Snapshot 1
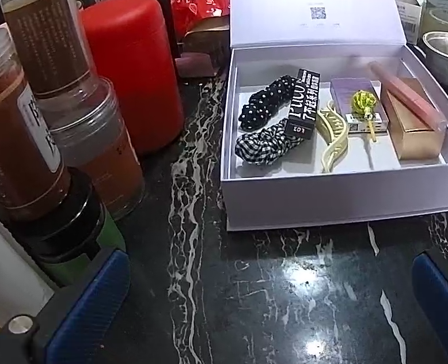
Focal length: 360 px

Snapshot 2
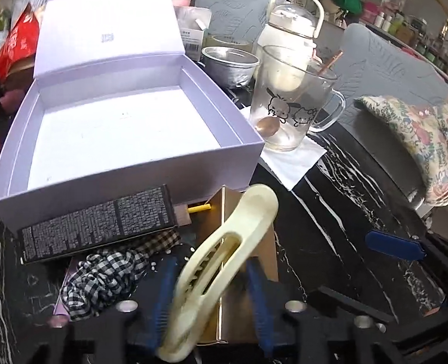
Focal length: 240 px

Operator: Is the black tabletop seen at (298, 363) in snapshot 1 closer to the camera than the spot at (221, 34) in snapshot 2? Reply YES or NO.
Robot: YES.
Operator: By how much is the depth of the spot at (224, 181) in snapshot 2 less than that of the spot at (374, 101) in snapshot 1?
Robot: 12.8 cm.
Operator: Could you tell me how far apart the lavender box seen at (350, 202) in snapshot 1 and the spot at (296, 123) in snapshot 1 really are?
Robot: About 8.8 cm.
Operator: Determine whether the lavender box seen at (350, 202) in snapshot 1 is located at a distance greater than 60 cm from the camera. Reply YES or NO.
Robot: NO.
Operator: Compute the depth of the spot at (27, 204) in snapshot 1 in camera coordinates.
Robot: About 21.1 cm.
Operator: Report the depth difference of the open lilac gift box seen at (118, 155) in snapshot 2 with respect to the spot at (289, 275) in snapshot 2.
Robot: About 4.5 cm.
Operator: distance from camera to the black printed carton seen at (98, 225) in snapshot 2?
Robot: About 12.1 cm.
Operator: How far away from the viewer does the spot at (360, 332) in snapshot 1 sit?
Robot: About 21.7 cm.
